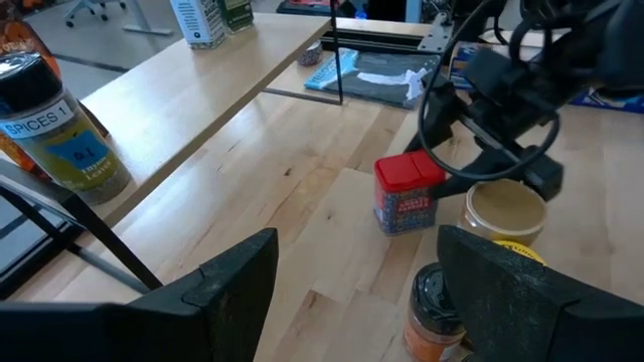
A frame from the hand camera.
To line up with the black lid seen at (30,81), the gripper must shift left.
The along-axis distance from the fingertips to the black lid seen at (30,81) works out to 4.1 in.
For pointing at the black lid seen at (30,81), the required shift in the wrist image is up.
